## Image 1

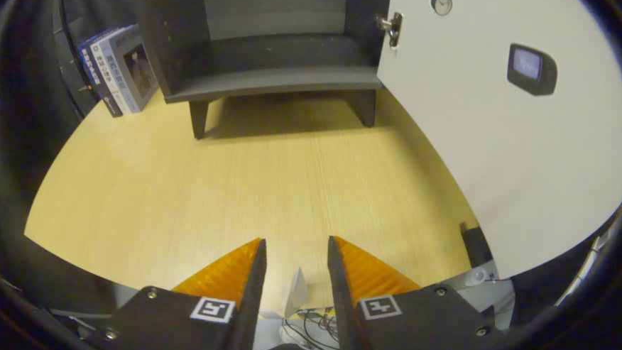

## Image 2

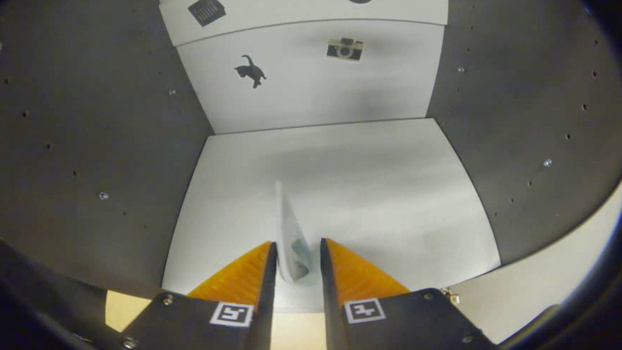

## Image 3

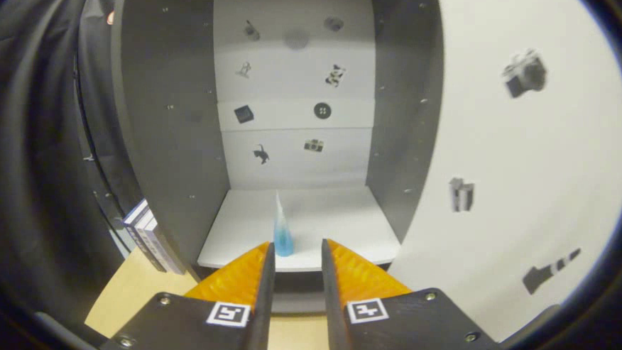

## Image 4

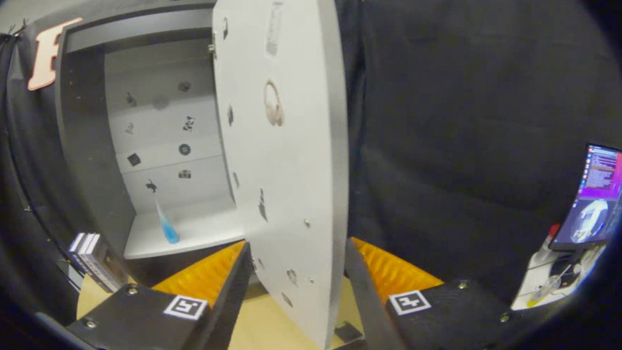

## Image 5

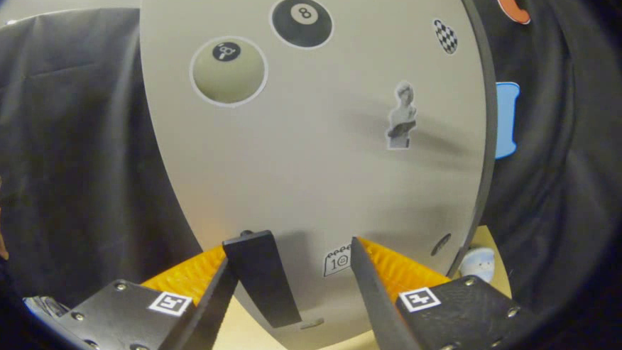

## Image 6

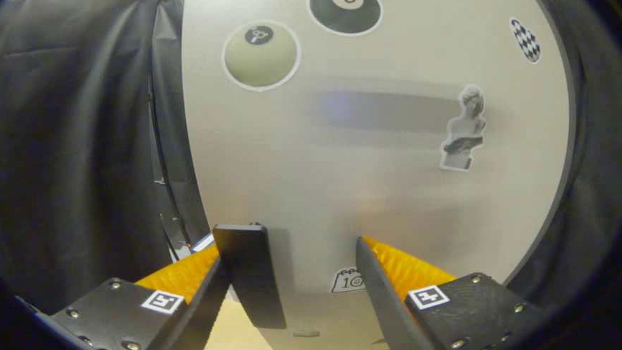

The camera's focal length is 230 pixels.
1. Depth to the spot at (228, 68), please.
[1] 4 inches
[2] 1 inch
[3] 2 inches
[1] 4 inches
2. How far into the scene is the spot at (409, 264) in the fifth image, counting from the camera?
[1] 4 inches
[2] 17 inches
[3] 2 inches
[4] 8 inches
[1] 4 inches
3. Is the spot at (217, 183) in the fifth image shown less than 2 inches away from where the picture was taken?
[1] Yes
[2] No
[2] No
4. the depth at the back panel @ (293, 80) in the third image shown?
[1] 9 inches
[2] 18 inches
[2] 18 inches
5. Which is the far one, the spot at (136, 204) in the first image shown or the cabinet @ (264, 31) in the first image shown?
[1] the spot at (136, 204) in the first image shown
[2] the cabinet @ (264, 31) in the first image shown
[2] the cabinet @ (264, 31) in the first image shown
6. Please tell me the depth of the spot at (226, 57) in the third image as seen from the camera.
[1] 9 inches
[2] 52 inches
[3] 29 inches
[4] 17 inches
[4] 17 inches
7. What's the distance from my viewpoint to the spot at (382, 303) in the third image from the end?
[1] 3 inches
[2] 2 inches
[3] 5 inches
[1] 3 inches
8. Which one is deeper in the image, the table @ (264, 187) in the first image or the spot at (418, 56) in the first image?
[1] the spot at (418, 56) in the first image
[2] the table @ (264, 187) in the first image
[2] the table @ (264, 187) in the first image
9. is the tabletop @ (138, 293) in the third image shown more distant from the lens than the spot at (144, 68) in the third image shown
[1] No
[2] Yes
[2] Yes
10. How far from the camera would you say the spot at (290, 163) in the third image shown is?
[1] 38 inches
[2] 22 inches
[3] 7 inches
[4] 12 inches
[2] 22 inches
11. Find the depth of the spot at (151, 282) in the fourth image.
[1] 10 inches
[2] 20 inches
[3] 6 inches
[2] 20 inches
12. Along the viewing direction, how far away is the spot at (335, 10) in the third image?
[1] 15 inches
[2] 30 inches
[1] 15 inches
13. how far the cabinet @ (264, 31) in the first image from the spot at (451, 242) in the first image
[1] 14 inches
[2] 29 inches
[2] 29 inches
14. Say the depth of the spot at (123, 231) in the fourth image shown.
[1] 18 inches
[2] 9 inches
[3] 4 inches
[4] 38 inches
[1] 18 inches
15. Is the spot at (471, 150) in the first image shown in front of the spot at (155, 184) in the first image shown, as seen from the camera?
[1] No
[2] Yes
[2] Yes
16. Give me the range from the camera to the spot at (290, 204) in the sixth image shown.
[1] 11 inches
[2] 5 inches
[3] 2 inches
[2] 5 inches
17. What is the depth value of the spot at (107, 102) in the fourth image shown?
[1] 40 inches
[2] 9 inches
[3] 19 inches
[3] 19 inches
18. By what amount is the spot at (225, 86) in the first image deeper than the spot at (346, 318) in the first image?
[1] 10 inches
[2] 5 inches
[1] 10 inches
